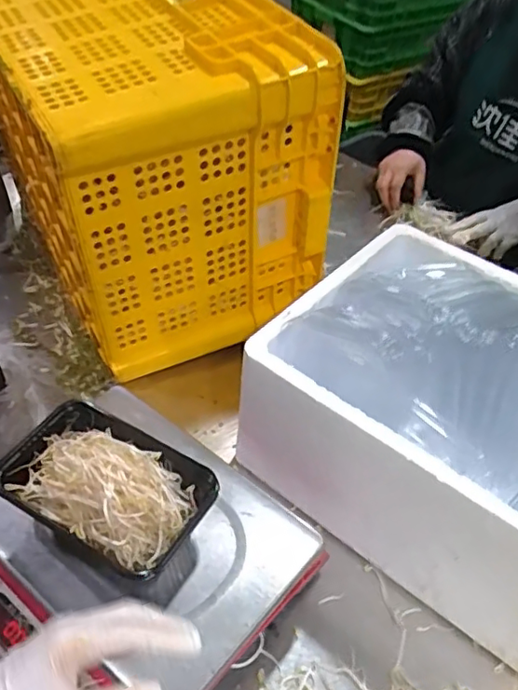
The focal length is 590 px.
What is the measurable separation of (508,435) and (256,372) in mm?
282

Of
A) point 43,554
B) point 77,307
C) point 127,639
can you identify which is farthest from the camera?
point 77,307

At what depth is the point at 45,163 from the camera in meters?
0.629

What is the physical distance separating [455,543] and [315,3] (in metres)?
1.965

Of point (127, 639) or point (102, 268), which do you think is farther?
point (102, 268)

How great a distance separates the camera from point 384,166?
1.166m

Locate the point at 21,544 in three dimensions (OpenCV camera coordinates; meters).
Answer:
(-0.221, 0.186, 0.521)

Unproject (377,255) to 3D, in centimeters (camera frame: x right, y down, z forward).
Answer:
(13.8, -10.1, 72.9)

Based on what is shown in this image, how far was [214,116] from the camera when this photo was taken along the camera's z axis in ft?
2.039

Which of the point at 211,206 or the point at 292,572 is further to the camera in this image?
the point at 211,206

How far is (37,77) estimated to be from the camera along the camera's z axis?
0.648 metres

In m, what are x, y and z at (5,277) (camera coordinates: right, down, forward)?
(-0.423, -0.107, 0.974)

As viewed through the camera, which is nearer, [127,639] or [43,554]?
[127,639]

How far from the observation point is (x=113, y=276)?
27.57 inches

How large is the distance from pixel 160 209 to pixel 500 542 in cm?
47.7

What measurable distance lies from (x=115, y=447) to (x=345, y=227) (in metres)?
0.718

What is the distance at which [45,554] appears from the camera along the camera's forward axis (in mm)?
515

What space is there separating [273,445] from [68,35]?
52.1 cm

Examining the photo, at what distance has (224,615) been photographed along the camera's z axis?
1.624 ft

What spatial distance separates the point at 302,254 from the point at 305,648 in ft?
1.617

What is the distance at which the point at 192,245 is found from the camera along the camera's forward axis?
72.8cm

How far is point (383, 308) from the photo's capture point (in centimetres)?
66.3

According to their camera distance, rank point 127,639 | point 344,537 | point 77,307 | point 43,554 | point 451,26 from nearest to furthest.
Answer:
point 127,639 < point 43,554 < point 344,537 < point 77,307 < point 451,26
